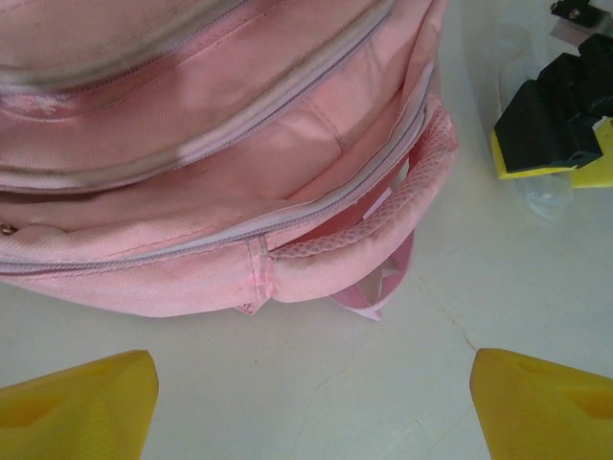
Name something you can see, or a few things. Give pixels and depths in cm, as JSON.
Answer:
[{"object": "backpack", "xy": [240, 192], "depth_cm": 14.4}]

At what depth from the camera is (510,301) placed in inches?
10.12

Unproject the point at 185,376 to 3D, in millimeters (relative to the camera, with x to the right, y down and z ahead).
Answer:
(-60, 72, 183)

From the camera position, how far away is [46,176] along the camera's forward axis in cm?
11.9

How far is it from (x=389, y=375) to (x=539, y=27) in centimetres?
35.5

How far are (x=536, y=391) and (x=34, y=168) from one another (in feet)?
0.483

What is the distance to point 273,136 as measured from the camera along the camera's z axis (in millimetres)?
155

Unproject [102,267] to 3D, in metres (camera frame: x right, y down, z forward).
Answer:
(-0.070, 0.014, 0.127)

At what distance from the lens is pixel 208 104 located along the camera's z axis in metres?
0.140

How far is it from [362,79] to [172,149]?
94 mm

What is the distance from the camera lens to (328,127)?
0.539 feet

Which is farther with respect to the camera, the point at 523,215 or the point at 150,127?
the point at 523,215

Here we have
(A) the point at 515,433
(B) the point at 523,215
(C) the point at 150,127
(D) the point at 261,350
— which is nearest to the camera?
(A) the point at 515,433

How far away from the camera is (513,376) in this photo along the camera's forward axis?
76 mm

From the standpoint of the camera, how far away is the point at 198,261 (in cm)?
13.7

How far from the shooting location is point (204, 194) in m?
0.137

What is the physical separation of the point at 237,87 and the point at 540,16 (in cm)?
36.8

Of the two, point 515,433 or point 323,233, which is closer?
point 515,433
